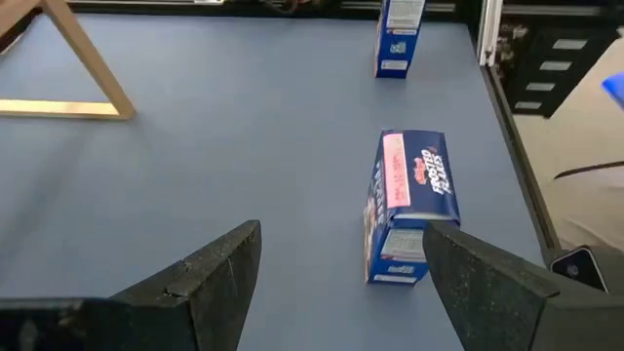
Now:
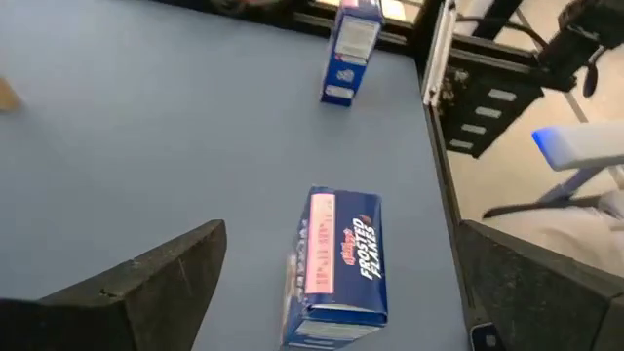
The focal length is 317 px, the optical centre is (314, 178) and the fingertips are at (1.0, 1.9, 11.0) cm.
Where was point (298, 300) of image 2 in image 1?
[380, 223]
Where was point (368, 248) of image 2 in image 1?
[436, 171]
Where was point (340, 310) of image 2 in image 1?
[418, 219]
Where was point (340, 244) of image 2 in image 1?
[413, 169]
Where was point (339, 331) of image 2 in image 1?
[420, 244]
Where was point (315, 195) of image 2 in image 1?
[385, 136]
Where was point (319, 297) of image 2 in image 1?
[399, 209]
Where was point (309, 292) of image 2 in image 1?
[390, 206]
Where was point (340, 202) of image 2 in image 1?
[408, 138]
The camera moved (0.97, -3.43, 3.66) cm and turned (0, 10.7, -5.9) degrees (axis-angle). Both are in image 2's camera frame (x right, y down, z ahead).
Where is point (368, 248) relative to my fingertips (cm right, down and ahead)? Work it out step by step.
Match in image 1: (436, 171)
Lens distortion: small
Without the rotation = (436, 171) rotated by (0, -10.7, 5.9) degrees = (372, 180)
Parallax in y = 180 - 248 = -68 px
Pixels from centre = 180 - 178 = 2 px
Depth = (focal length * move down - pixels from centre * move ahead) / parallax = (317 * (-3.43) - 2 * 3.66) / (-68) = (-1087.31 - 7.32) / (-68) = -1094.63 / (-68) = 16.1 cm
Right of the camera = (x - centre x) * depth / focal length = (368 - 314) * 16.1 / 317 = 2.7 cm
Down from the camera = (y - centre y) * depth / focal length = (248 - 178) * 16.1 / 317 = 3.6 cm
Offset = (right, down, depth) - fingertips = (2.7, 3.6, 16.1) - (1.0, 1.9, 11.0) = (1.7, 1.7, 5.1) cm
Would closing now pinch that exact spot? no
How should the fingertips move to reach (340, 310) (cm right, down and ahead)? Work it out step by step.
Match in image 1: (418, 219)
Lens distortion: small
Without the rotation = (418, 219) rotated by (0, -10.7, 5.9) degrees = (351, 224)
Parallax in y = 224 - 310 = -86 px
Pixels from centre = 224 - 178 = 46 px
Depth = (focal length * move down - pixels from centre * move ahead) / parallax = (317 * (-3.43) - 46 * 3.66) / (-86) = (-1087.31 - 168.36) / (-86) = -1255.67 / (-86) = 14.6 cm
Right of the camera = (x - centre x) * depth / focal length = (340 - 314) * 14.6 / 317 = 1.2 cm
Down from the camera = (y - centre y) * depth / focal length = (310 - 178) * 14.6 / 317 = 6.1 cm
Offset = (right, down, depth) - fingertips = (1.2, 6.1, 14.6) - (1.0, 1.9, 11.0) = (0.2, 4.2, 3.6) cm
Would closing now pinch that exact spot? no
